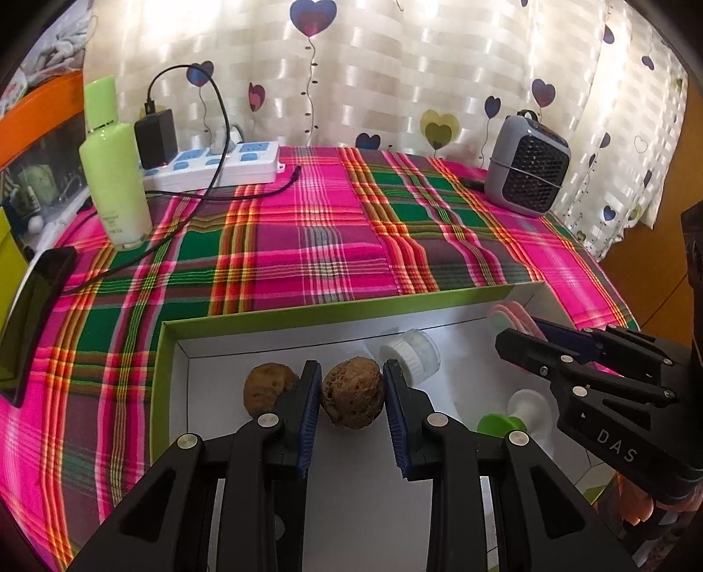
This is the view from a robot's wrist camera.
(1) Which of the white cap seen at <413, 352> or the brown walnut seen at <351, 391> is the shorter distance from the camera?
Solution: The brown walnut.
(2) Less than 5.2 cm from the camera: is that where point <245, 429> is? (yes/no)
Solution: No.
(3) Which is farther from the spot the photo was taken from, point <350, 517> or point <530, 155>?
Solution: Point <530, 155>.
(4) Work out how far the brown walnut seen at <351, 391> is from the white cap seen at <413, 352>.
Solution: 3.8 cm.
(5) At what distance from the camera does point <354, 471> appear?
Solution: 10.7 cm.
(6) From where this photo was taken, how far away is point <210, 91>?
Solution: 27.7 cm.
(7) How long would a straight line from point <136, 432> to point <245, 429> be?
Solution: 9.1 cm.
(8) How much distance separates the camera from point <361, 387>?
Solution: 9.8 cm.
